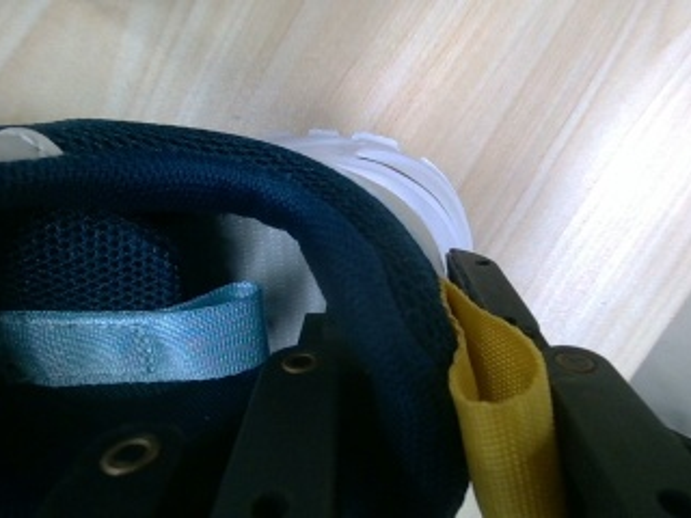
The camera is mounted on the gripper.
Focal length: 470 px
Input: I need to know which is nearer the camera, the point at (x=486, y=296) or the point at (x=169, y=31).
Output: The point at (x=486, y=296).
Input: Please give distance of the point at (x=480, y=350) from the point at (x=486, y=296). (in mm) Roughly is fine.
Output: Around 14 millimetres.
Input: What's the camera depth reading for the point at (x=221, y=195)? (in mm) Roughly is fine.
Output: Around 83 millimetres.
